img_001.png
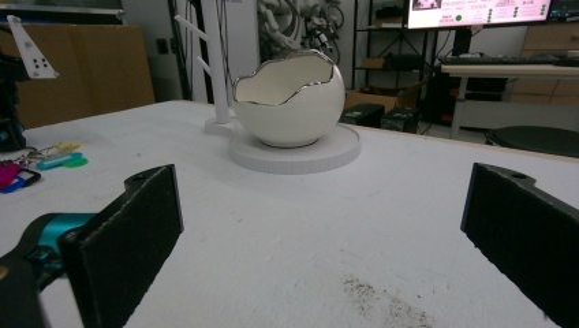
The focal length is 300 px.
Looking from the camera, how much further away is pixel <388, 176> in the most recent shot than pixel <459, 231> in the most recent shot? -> Around 8.8 centimetres.
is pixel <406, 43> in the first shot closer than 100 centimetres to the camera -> No.
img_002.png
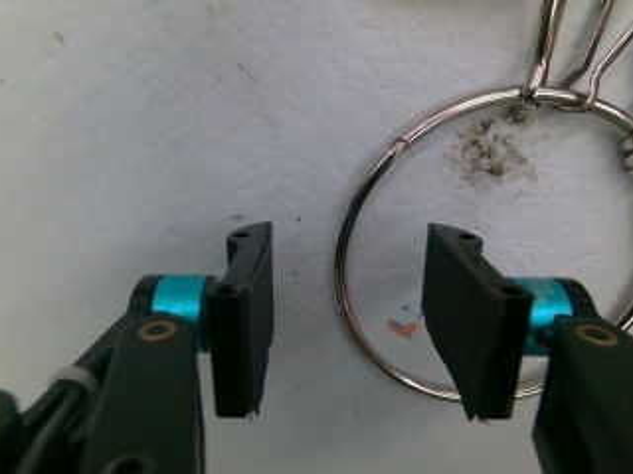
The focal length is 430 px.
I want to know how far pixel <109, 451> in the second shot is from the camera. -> Around 4.6 centimetres.
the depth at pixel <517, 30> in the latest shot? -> Around 10.0 centimetres.
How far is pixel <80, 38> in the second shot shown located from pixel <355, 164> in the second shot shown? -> Around 7.1 centimetres.
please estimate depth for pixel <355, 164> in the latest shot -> Around 10.8 centimetres.
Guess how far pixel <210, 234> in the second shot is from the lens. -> Around 11.3 centimetres.
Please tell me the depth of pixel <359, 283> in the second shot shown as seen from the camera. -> Around 11.8 centimetres.
